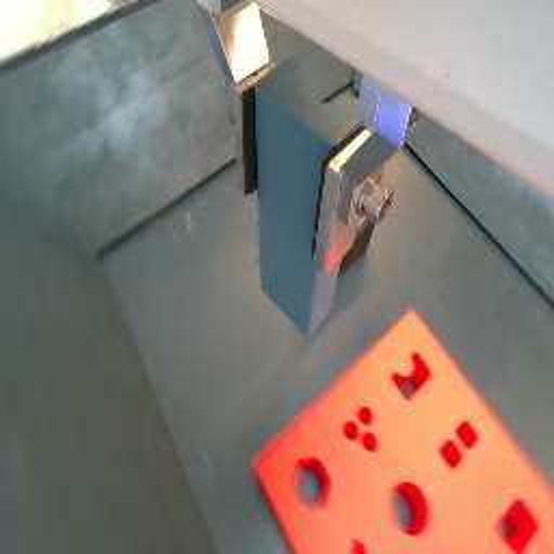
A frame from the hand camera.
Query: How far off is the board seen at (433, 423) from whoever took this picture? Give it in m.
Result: ~0.354 m
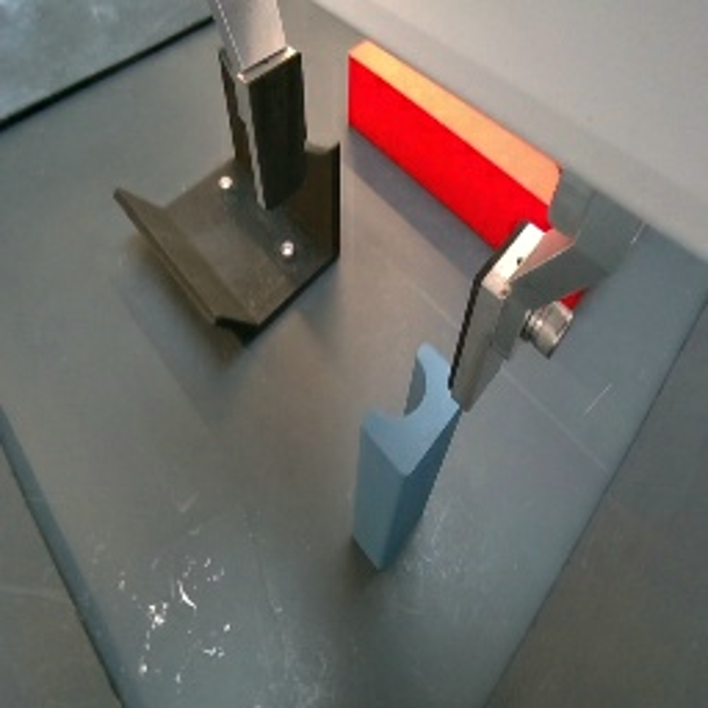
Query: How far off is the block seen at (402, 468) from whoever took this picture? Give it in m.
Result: ~0.148 m
